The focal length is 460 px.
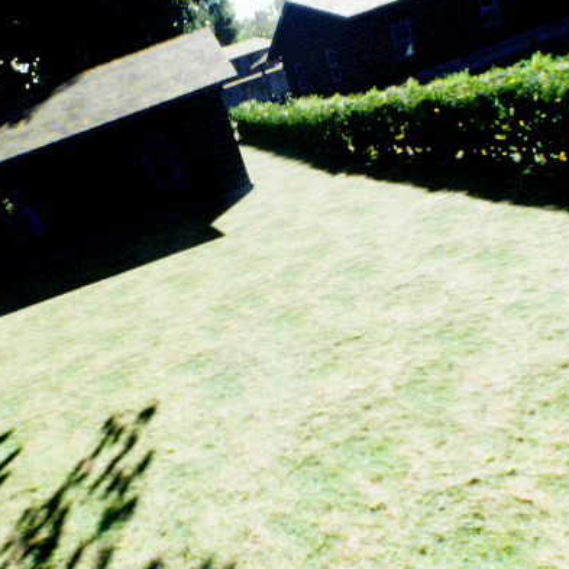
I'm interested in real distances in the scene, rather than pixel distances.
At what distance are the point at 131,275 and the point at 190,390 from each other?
6.20 metres

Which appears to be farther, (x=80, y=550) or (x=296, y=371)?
(x=296, y=371)

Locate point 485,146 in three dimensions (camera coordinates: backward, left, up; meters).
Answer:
(-9.98, -4.24, 2.94)

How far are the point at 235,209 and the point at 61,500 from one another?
10.5 meters

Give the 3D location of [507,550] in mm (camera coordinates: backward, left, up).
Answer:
(-3045, -1391, -1668)

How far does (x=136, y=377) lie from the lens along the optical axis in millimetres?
6525

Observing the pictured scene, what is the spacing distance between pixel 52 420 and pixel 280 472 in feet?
12.1

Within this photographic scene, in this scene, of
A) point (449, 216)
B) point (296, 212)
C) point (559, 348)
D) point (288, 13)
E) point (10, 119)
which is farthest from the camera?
point (288, 13)

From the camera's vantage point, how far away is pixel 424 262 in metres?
6.95

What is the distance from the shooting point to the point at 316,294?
23.4 ft

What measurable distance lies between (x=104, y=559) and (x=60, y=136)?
1267 centimetres

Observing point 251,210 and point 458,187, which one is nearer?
point 458,187

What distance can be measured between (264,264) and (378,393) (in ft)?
15.6

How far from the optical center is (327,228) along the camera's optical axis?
384 inches

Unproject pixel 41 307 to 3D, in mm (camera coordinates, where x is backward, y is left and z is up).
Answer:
(-11189, 6046, -560)

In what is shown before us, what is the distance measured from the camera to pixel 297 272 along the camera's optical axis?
811cm

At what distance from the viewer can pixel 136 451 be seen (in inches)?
198

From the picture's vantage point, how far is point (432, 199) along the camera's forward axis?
30.6ft

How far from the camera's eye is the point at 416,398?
4.48 meters

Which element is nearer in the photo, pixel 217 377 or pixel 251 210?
pixel 217 377

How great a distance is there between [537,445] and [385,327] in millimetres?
2280

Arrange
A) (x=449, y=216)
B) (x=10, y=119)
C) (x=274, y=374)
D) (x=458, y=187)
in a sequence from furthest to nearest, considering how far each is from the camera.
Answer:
(x=10, y=119)
(x=458, y=187)
(x=449, y=216)
(x=274, y=374)

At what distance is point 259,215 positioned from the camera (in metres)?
12.5
